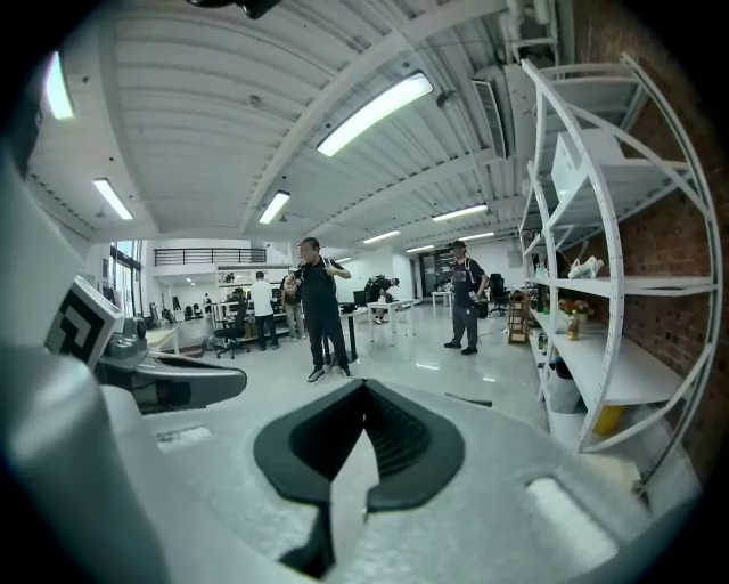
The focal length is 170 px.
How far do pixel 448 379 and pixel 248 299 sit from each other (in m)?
4.00

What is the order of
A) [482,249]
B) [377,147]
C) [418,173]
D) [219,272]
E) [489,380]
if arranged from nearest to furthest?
[489,380], [377,147], [418,173], [219,272], [482,249]

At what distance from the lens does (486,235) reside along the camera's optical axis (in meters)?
4.48

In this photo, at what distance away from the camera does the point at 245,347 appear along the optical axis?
119.93 inches

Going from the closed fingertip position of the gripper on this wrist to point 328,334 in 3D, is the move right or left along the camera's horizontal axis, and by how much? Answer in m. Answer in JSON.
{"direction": "left", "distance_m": 0.413}

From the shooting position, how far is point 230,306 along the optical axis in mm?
3239

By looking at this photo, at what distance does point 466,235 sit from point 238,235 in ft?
20.45

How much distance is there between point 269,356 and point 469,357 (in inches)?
125.33

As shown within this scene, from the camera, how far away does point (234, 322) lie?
2.95 meters

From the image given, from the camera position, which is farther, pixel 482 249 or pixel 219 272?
pixel 482 249

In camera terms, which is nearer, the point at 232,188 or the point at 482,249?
the point at 232,188

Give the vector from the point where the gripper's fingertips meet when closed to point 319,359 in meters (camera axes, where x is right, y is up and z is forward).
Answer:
(-0.547, -0.737, 1.847)

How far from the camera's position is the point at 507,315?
12.985 ft

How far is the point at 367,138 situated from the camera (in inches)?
66.31

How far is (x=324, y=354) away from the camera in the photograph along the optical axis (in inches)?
92.72

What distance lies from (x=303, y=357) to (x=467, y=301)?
2607 millimetres

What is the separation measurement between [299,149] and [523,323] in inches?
160.98

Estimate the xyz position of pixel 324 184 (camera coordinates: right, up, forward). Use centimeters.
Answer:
(-69.8, 184.8, 255.9)

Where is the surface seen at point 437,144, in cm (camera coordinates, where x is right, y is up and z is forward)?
(97.4, 201.7, 177.6)

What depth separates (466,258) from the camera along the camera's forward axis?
6.739 feet

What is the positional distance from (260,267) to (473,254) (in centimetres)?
598.7

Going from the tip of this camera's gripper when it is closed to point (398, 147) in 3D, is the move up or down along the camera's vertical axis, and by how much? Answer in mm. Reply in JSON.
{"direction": "up", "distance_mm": 2012}

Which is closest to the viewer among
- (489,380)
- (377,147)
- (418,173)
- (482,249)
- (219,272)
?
(489,380)

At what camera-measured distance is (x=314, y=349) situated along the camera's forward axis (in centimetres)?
191.3

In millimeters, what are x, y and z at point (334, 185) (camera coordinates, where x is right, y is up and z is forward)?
(-537, 1865, 2635)

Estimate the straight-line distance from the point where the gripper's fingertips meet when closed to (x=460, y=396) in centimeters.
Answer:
173.8
